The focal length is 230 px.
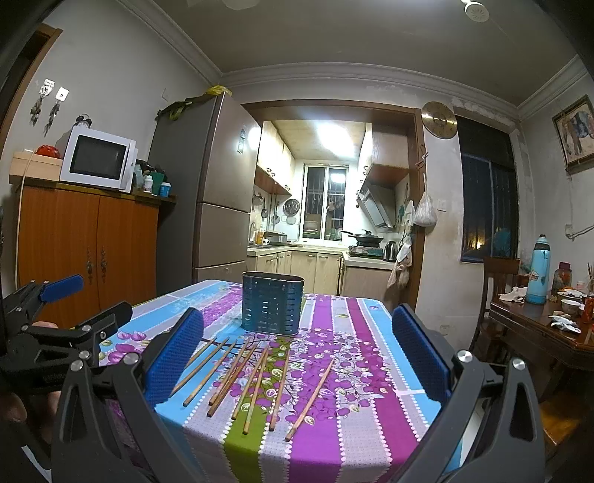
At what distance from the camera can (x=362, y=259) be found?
2.107 meters

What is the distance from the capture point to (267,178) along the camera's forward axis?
279.4 cm

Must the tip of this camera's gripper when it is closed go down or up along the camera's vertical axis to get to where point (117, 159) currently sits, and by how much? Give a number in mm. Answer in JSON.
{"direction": "up", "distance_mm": 419}

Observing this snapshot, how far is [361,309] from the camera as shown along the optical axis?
0.768 metres

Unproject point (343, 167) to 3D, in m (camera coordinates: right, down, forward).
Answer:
(0.814, -1.399, 3.829)

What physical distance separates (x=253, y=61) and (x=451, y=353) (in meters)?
2.352

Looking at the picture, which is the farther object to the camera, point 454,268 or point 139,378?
point 454,268

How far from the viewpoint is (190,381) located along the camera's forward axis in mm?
293

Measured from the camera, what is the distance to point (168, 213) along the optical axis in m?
1.177

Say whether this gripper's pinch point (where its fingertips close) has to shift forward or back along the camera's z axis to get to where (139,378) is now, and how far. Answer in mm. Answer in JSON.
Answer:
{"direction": "back", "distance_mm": 72}

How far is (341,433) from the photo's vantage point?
22.0cm

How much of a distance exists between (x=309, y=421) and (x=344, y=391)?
0.096 m

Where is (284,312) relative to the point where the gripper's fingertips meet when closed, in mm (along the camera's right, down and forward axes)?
(-33, 119, 391)

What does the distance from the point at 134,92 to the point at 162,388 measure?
1.733 meters

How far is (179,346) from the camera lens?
8.5 cm

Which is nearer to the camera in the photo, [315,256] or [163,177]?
[163,177]

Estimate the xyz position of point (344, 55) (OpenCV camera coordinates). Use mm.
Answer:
(398, -1636, 1421)

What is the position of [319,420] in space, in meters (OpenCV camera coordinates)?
(0.029, 0.240, 0.246)

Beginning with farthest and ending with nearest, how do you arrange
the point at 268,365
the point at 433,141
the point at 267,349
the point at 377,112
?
the point at 377,112 > the point at 433,141 > the point at 267,349 > the point at 268,365

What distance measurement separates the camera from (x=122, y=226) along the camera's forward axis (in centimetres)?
84.0

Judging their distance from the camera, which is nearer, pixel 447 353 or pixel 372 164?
pixel 447 353

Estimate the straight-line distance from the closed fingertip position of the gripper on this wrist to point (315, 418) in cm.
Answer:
23.8

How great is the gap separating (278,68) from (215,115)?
109.6cm

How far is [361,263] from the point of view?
6.157ft

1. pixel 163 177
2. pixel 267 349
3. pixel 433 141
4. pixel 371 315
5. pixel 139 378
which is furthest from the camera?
pixel 433 141

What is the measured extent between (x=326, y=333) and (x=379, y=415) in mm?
310

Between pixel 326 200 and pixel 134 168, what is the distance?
3.353m
